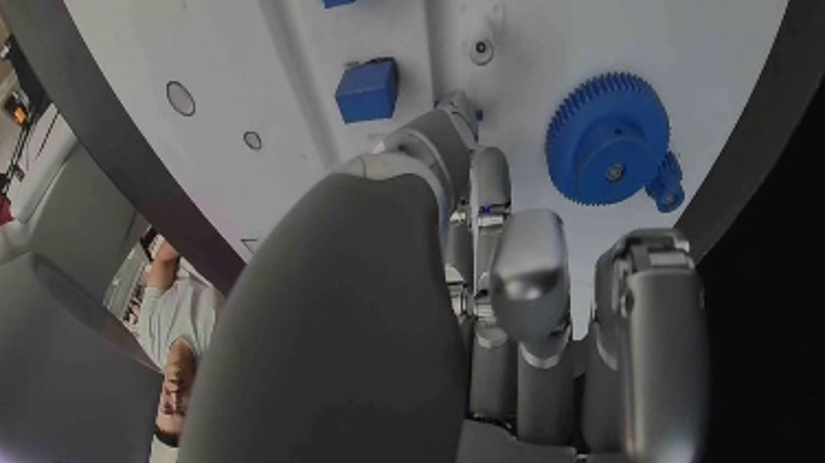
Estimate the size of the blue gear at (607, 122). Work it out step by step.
True span: about 5.1 cm
Endpoints: (607, 75), (607, 202)
Apparent span = 202 - 75 = 127 px
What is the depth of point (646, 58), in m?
0.10
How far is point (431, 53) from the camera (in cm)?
11.0
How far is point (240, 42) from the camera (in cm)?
11.0
